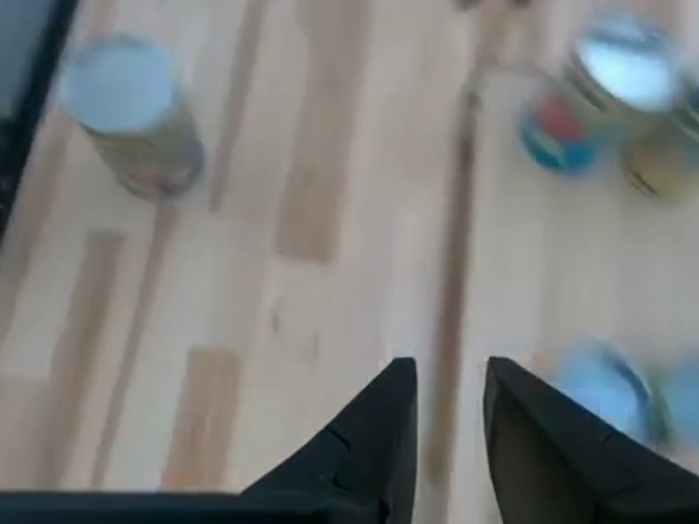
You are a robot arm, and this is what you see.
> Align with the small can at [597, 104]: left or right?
That's right.
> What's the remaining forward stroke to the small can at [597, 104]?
The small can at [597, 104]: 0.279 meters.
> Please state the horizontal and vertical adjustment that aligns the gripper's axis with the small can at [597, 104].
Shift 0.115 meters to the right and 0.040 meters up.
